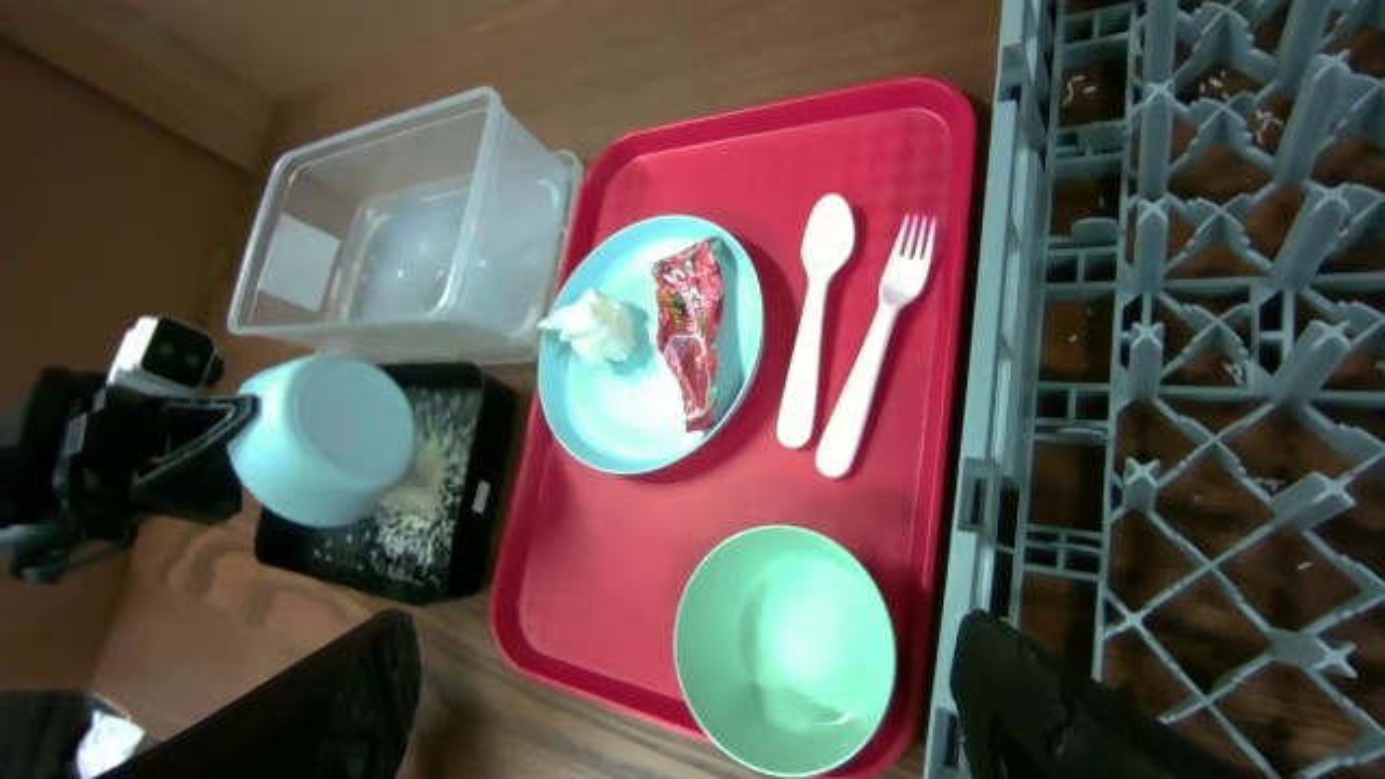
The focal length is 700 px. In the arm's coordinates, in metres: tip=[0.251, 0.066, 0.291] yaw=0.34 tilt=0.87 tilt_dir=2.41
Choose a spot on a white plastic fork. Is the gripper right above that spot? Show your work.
White plastic fork: pixel (912, 258)
Going straight down, the gripper lands at: (987, 625)
Gap right in the image ≈ -0.017 m
Gap up in the image ≈ 0.201 m
Image right, in the arm's axes = (cos(yaw), sin(yaw)) = (cos(0.34), sin(0.34)) = (0.943, 0.333)
Image up, in the arm's axes = (-sin(yaw), cos(yaw)) = (-0.333, 0.943)
Move = gap right × image right + gap up × image up = -0.017 × (0.943, 0.333) + 0.201 × (-0.333, 0.943) = (-0.083, 0.184) m
Target = tip + move = (0.251, 0.066) + (-0.083, 0.184) = (0.168, 0.250) m
Length of the move = √((-0.083)² + 0.184²) = 0.202 m
Lined up (within 0.02 m)? 0.202 ≥ 0.02, so no
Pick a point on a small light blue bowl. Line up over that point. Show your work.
Small light blue bowl: pixel (613, 403)
Going straight down, the gripper lands at: (987, 625)
Gap right in the image ≈ -0.231 m
Gap up in the image ≈ 0.147 m
Image right, in the arm's axes = (cos(yaw), sin(yaw)) = (cos(0.34), sin(0.34)) = (0.943, 0.333)
Image up, in the arm's axes = (-sin(yaw), cos(yaw)) = (-0.333, 0.943)
Move = gap right × image right + gap up × image up = -0.231 × (0.943, 0.333) + 0.147 × (-0.333, 0.943) = (-0.267, 0.062) m
Target = tip + move = (0.251, 0.066) + (-0.267, 0.062) = (-0.016, 0.128) m
Length of the move = √((-0.267)² + 0.062²) = 0.274 m
Lined up before the move (within 0.02 m)? 0.274 ≥ 0.02, so no
